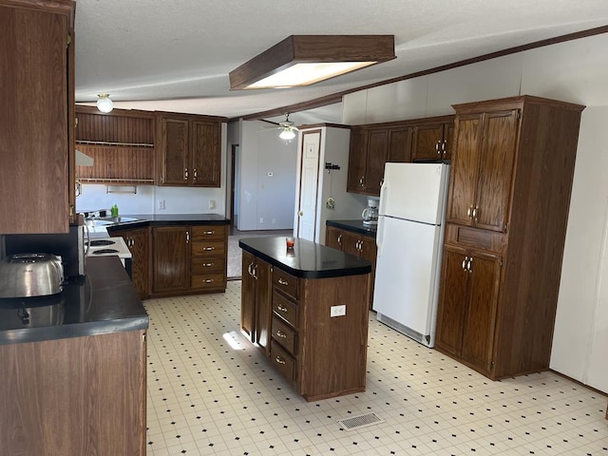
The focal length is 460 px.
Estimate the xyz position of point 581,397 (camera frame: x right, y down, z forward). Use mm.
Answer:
(2016, 1230, 3328)

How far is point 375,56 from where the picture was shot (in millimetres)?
2857

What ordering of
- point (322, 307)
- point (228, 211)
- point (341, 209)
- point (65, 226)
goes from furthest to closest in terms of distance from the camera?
point (228, 211)
point (341, 209)
point (322, 307)
point (65, 226)

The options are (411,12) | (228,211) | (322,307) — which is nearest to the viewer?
(411,12)

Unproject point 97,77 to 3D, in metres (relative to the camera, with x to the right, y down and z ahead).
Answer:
(-1.73, -1.26, 3.85)

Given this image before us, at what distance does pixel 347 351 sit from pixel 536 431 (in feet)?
4.11

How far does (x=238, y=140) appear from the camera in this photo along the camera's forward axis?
33.3ft

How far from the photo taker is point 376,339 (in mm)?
4270

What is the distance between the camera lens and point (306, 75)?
3260 millimetres

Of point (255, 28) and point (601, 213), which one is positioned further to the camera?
point (601, 213)

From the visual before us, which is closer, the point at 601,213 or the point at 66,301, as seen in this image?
the point at 66,301

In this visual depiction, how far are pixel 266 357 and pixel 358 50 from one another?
2325mm

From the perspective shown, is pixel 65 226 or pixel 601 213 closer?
pixel 65 226

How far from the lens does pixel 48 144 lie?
6.06 ft

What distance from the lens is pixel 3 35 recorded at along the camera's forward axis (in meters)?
1.75

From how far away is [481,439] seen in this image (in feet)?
8.95

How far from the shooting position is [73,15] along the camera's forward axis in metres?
1.98

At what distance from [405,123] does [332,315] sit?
8.77 feet

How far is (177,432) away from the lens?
105 inches

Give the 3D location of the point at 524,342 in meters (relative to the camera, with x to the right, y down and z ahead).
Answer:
(1.73, 0.89, 3.58)

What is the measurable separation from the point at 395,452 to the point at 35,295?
6.67 feet

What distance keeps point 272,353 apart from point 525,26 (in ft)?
9.56

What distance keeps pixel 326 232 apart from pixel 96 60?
329cm
